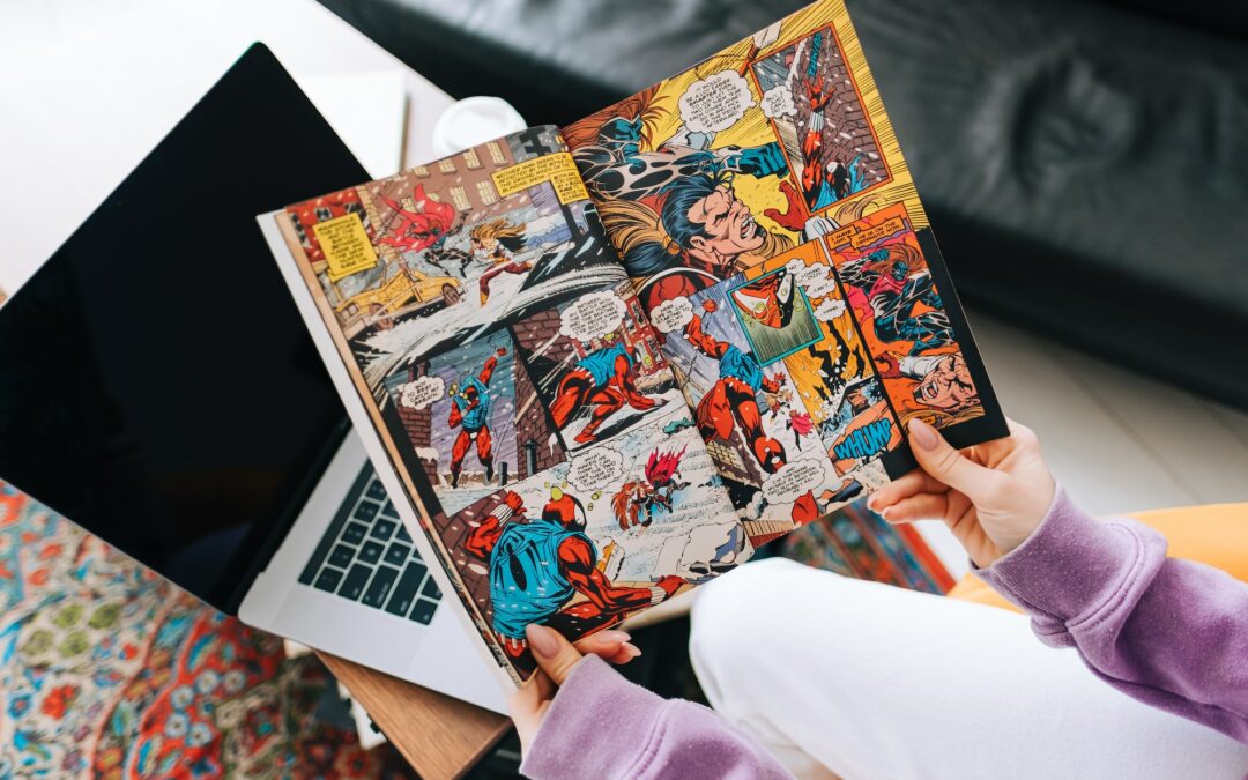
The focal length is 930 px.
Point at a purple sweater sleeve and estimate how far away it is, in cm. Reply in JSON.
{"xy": [636, 735], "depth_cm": 49.4}
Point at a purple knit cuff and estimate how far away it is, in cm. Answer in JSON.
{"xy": [1076, 563], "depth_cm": 52.5}
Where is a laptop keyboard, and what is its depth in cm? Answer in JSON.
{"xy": [372, 557], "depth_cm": 58.4}
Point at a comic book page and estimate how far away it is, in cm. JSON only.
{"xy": [515, 390], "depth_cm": 46.7}
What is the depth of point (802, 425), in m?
0.51
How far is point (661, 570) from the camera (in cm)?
48.6
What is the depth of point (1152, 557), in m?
0.53
